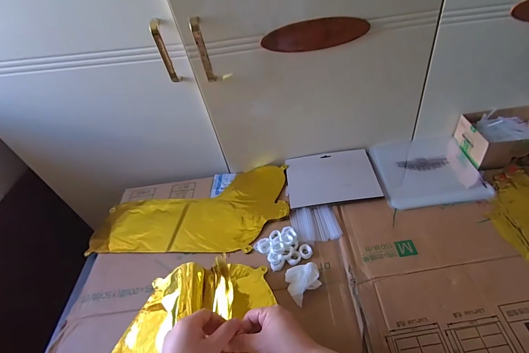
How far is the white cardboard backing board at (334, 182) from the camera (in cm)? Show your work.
Edge pixels: (286, 189), (377, 176)
True size ≈ 20.5 cm
Apparent size = √((377 - 286)² + (189 - 176)²) = 92 px
Focal length ≈ 290 px
Depth = focal length × true size / apparent size = 290 × 20.5 / 92 = 64.6 cm
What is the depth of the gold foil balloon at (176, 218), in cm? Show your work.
Edge pixels: (86, 254), (287, 202)
True size ≈ 44.1 cm
Apparent size = √((287 - 86)² + (254 - 202)²) = 208 px
Depth = focal length × true size / apparent size = 290 × 44.1 / 208 = 61.5 cm
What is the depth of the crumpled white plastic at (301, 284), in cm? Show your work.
Edge pixels: (289, 268), (301, 307)
True size ≈ 6.6 cm
Apparent size = √((301 - 289)² + (307 - 268)²) = 41 px
Depth = focal length × true size / apparent size = 290 × 6.6 / 41 = 46.7 cm
